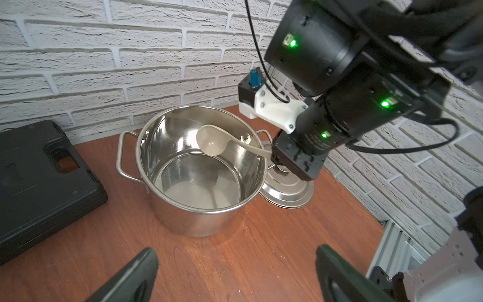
fingers to the black case @ column 39, row 177 forward along the gripper's axis: 208 mm
the black case @ column 39, row 177 horizontal offset from tool tip: 379 mm left
